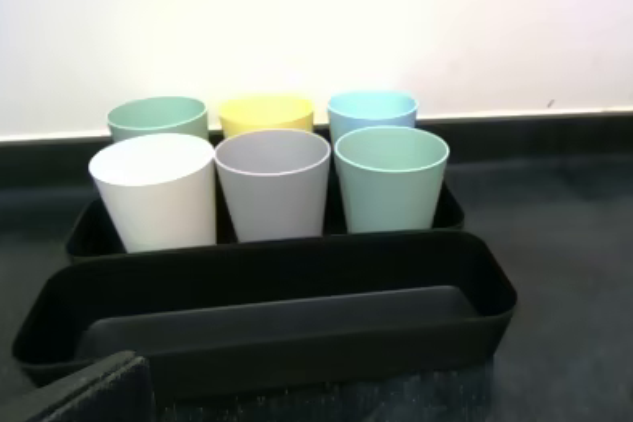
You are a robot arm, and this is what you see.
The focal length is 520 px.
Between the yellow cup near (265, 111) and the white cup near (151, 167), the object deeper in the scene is the yellow cup.
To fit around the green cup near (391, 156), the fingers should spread 2.7 in.
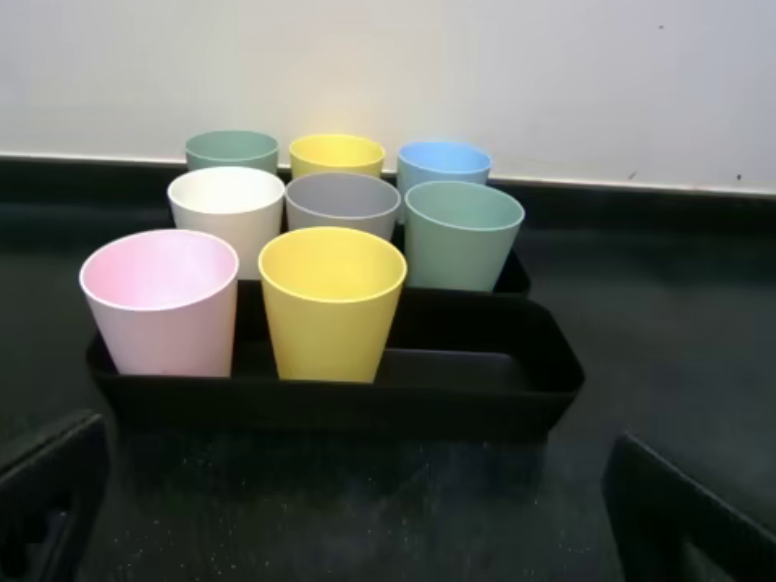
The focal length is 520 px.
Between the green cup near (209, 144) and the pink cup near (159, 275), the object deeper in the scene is the green cup.
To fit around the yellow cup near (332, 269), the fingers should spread 2.6 in.
